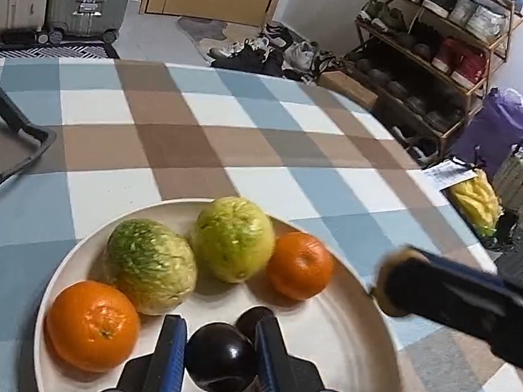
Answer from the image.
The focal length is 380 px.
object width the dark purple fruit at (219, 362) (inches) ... 1.0
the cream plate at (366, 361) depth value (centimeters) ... 21.0
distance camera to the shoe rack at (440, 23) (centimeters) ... 123.8
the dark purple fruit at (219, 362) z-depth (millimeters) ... 110
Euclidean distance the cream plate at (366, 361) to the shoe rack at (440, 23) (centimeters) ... 164.2
